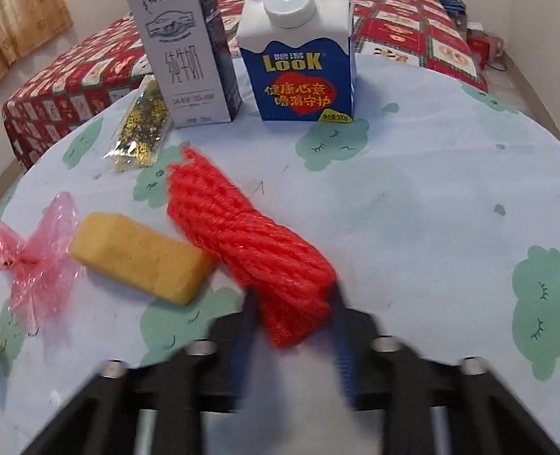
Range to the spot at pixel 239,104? 23.6 cm
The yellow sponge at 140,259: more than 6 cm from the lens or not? yes
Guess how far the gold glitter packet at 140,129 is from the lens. 22.0 cm
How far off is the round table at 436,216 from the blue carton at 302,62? 12.5 cm
